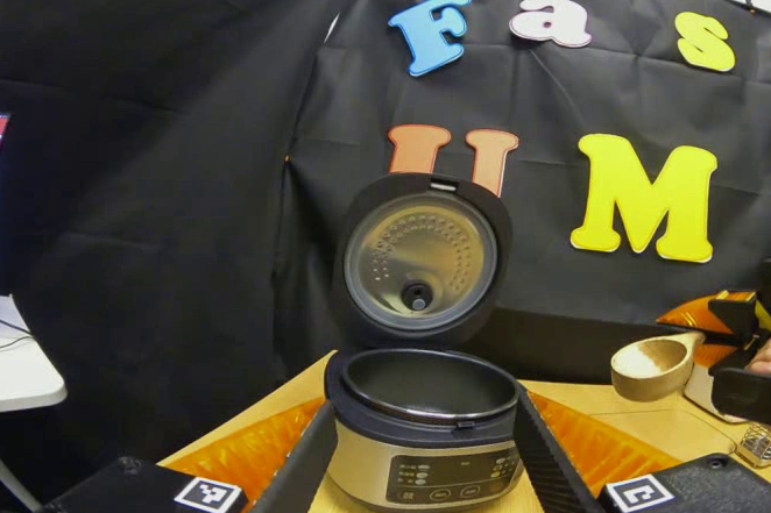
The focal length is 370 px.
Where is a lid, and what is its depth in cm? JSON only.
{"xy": [426, 228], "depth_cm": 41.8}
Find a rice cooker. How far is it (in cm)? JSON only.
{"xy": [426, 461], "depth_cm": 23.2}
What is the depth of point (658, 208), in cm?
64.7
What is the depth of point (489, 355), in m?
0.76
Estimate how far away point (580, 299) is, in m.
0.70
